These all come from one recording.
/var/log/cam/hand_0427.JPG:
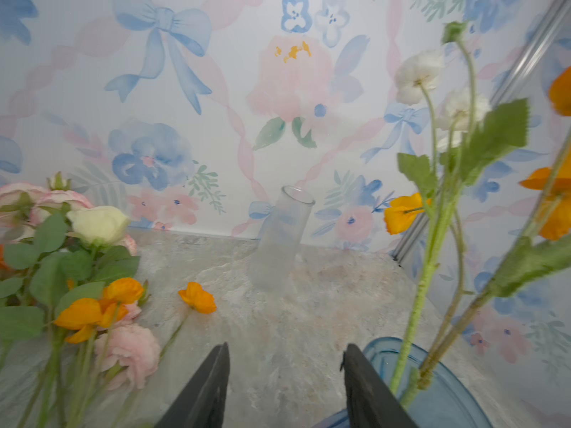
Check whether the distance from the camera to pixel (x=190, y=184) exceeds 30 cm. yes
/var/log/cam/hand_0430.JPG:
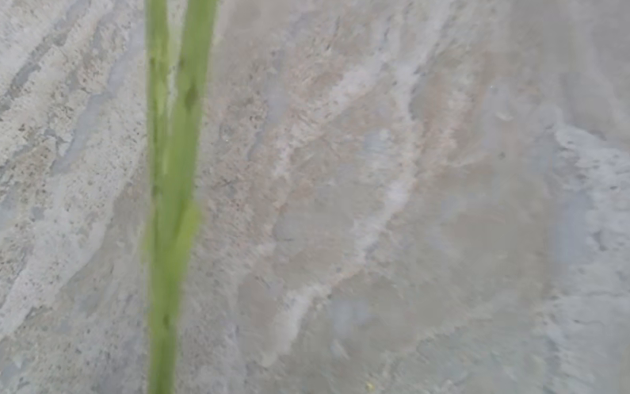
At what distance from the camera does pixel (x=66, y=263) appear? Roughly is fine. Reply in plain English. The camera is separated from pixel (x=66, y=263) by 15 cm.
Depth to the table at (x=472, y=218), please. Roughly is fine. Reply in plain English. From the lens, the table at (x=472, y=218) is about 17 cm away.
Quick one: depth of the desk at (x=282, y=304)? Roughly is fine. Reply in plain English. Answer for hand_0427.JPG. In camera coordinates, the desk at (x=282, y=304) has a depth of 49 cm.
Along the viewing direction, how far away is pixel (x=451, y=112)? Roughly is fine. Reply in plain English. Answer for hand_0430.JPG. Seen from the camera, pixel (x=451, y=112) lies at a depth of 18 cm.
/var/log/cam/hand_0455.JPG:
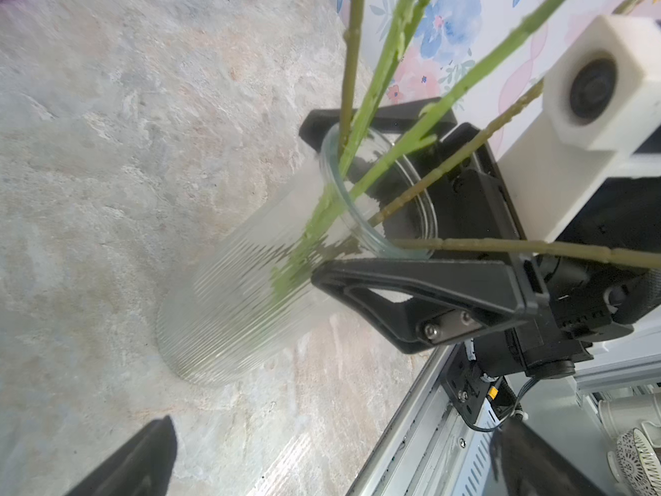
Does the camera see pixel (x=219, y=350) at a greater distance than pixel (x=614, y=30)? yes
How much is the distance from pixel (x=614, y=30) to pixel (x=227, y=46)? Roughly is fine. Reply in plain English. The distance of pixel (x=614, y=30) from pixel (x=227, y=46) is about 44 cm.
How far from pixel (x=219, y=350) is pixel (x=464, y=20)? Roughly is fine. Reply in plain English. The direct distance between pixel (x=464, y=20) and pixel (x=219, y=350) works out to 72 cm.
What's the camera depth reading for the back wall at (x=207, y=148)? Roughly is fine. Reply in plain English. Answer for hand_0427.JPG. The z-distance from the camera to the back wall at (x=207, y=148) is 52 cm.
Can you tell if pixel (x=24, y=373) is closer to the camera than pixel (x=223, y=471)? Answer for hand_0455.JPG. yes
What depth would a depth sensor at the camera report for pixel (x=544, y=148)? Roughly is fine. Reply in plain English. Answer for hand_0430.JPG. The distance from the camera to pixel (x=544, y=148) comes out to 18 cm.
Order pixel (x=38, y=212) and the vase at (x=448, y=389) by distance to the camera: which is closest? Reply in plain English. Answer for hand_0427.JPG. In the comparison between pixel (x=38, y=212) and the vase at (x=448, y=389), the closer to the camera is the vase at (x=448, y=389).
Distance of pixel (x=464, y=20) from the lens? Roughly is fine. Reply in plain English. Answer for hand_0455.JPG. Judging by eye, pixel (x=464, y=20) is 65 cm from the camera.
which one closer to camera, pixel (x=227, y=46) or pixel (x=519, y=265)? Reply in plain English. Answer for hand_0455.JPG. From the camera's viewpoint, the closer of pixel (x=227, y=46) and pixel (x=519, y=265) is pixel (x=519, y=265).
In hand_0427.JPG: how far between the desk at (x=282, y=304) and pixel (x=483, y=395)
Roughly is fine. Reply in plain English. distance from the desk at (x=282, y=304) to pixel (x=483, y=395) is roughly 43 cm
